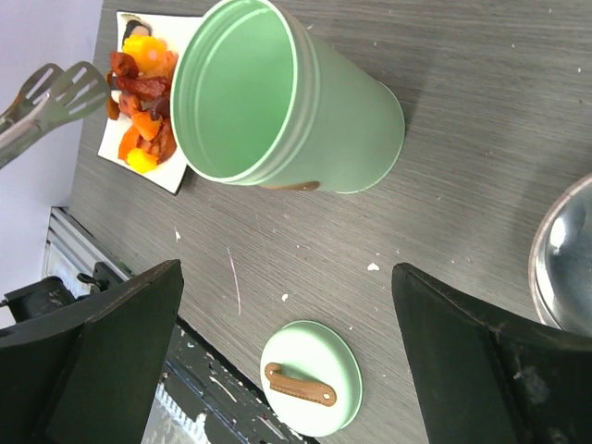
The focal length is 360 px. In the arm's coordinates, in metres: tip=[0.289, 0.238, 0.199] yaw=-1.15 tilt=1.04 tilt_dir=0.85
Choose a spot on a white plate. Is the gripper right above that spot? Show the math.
White plate: at (176, 30)
Where the gripper would land: (418, 252)
Offset right in the picture ~ -0.287 m
Offset up in the picture ~ 0.275 m
Picture right, in the arm's axes = (cos(yaw), sin(yaw)) = (cos(-1.15), sin(-1.15)) = (0.408, -0.913)
Picture up, in the arm's axes = (-sin(yaw), cos(yaw)) = (0.913, 0.408)
Move = offset right * picture right + offset up * picture up = -0.287 * (0.408, -0.913) + 0.275 * (0.913, 0.408) = (0.134, 0.374) m
Target = tip + move = (0.289, 0.238) + (0.134, 0.374) = (0.423, 0.612) m
Distance to move = sqrt(0.134**2 + 0.374**2) = 0.397 m
Lined up (within 0.02 m)? 0.397 >= 0.02, so no
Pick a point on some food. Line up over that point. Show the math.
Food: at (142, 68)
Where the gripper would land: (418, 252)
Offset right in the picture ~ -0.325 m
Offset up in the picture ~ 0.228 m
Picture right, in the arm's axes = (cos(yaw), sin(yaw)) = (cos(-1.15), sin(-1.15)) = (0.408, -0.913)
Picture up, in the arm's axes = (-sin(yaw), cos(yaw)) = (0.913, 0.408)
Move = offset right * picture right + offset up * picture up = -0.325 * (0.408, -0.913) + 0.228 * (0.913, 0.408) = (0.076, 0.390) m
Target = tip + move = (0.289, 0.238) + (0.076, 0.390) = (0.365, 0.628) m
Distance to move = sqrt(0.076**2 + 0.390**2) = 0.397 m
Already lined up (within 0.02 m)? 0.397 >= 0.02, so no
